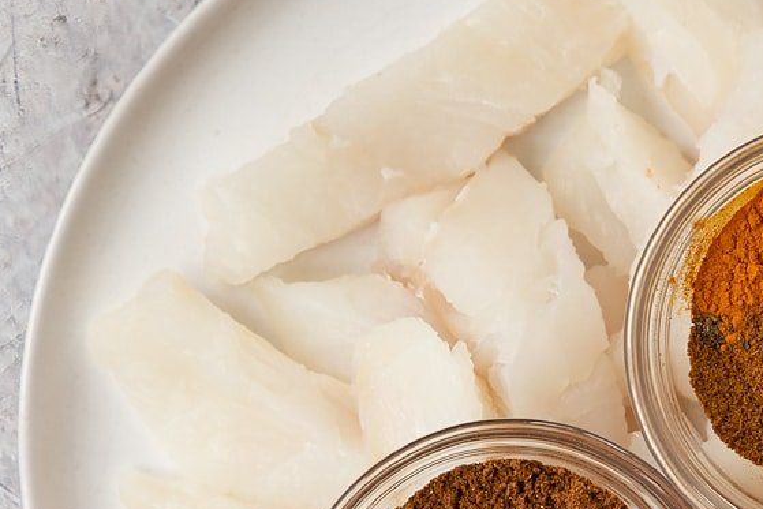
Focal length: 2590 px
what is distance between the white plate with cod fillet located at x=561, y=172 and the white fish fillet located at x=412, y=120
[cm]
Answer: 3.3 centimetres
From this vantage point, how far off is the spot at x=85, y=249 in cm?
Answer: 54.7 centimetres
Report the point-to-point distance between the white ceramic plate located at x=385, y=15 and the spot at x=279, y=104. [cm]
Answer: 2.9 centimetres
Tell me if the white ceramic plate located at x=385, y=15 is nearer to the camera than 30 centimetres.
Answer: no
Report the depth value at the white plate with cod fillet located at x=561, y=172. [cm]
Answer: 54.4 centimetres
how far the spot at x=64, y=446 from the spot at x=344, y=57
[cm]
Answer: 10.2 centimetres
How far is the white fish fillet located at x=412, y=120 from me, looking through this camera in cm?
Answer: 53.7 centimetres
